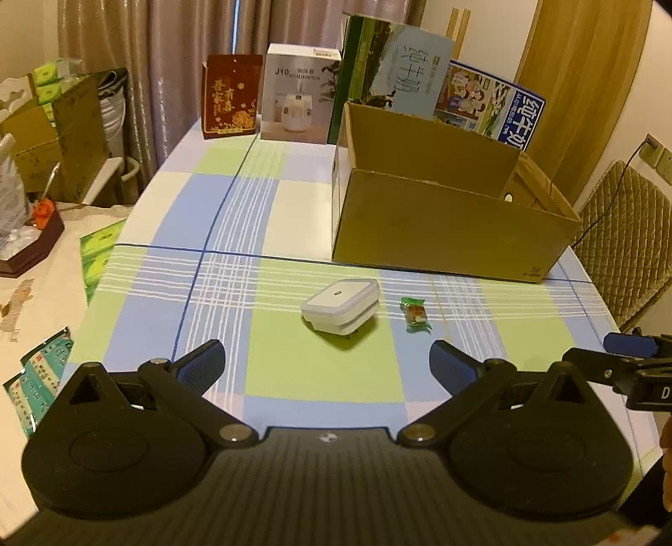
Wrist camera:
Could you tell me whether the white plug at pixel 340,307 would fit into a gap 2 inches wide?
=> no
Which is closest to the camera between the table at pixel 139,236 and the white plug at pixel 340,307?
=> the white plug
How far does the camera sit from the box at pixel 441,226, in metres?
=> 0.339 metres
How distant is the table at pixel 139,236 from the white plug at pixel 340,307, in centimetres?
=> 28.7 centimetres
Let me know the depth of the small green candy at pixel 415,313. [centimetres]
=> 33.6 centimetres
